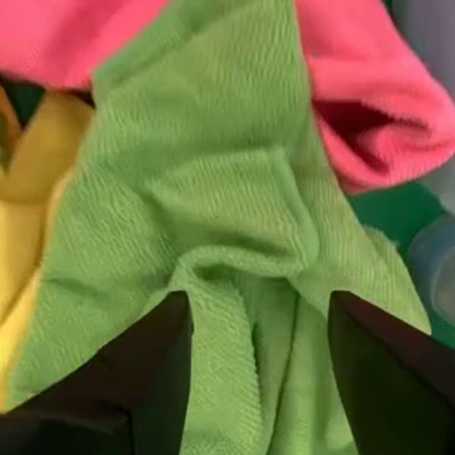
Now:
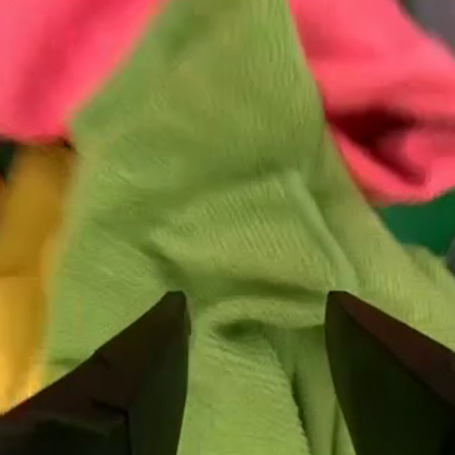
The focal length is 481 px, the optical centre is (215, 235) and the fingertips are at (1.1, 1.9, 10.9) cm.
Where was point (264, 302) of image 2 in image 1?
[239, 252]
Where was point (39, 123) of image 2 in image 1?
[70, 76]
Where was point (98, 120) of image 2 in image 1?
[118, 77]
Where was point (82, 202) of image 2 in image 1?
[93, 144]
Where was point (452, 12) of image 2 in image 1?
[436, 32]
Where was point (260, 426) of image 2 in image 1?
[219, 357]
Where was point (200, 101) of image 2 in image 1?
[208, 74]
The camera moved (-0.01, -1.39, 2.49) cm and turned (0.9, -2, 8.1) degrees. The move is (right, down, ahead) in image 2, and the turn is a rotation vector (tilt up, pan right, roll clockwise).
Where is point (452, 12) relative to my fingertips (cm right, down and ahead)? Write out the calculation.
In image 1: (436, 32)
Lens distortion: small
Corrected for the turn = (436, 32) rotated by (-0.9, 2, -8.1) degrees = (424, 7)
Disparity in x = 424 - 452 = -28 px
Pixels from centre = 424 - 215 = 209 px
Depth = (focal length * move right - pixels from centre * move ahead) / disparity = (481 * (-0.01) - 209 * 2.49) / (-28) = (-4.81 - 520.41) / (-28) = -525.22 / (-28) = 18.8 cm
Right of the camera ≈ 9.4 cm
Down from the camera ≈ -8.8 cm
Offset = (right, down, depth) - fingertips = (9.4, -8.8, 18.8) - (1.1, 1.9, 10.9) = (8.3, -10.7, 7.9) cm
Between the fingers? no
